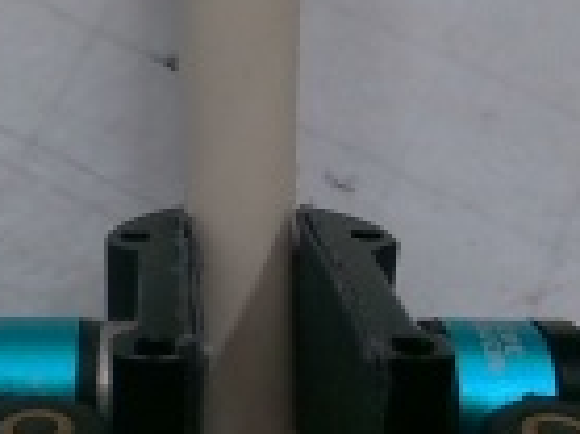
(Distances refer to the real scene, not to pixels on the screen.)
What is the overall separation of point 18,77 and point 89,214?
0.023 metres

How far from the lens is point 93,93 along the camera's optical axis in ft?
0.420

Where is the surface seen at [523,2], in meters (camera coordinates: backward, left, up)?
(-0.143, -0.034, 0.032)

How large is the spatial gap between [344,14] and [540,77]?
0.030m

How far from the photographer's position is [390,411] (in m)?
0.073

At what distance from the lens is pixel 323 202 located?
0.423 feet

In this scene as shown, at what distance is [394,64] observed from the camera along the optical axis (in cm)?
13.7

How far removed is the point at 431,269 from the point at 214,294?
0.044 metres

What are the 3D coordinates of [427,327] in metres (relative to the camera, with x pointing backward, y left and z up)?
(-0.085, -0.012, -0.010)

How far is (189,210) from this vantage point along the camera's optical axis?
0.316 feet

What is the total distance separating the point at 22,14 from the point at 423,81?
2.33 inches

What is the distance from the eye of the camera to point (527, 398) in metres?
0.074

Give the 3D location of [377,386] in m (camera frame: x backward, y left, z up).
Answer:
(-0.073, -0.007, -0.013)

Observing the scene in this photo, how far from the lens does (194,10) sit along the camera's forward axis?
0.097m

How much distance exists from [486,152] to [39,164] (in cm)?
6.3

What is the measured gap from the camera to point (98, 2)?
0.132m

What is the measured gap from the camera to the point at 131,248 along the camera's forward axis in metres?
0.088
